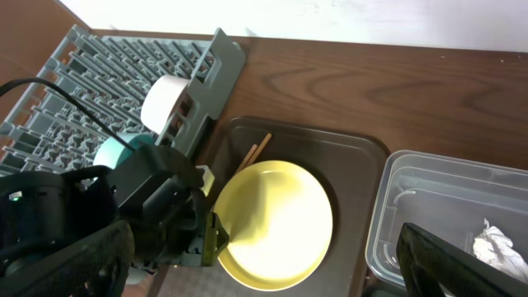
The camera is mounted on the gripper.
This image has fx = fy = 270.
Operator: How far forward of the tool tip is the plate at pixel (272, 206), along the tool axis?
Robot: 26.8 cm.
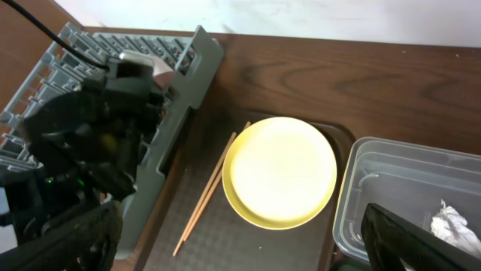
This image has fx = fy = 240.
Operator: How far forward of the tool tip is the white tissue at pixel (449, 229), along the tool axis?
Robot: 14.7 cm.
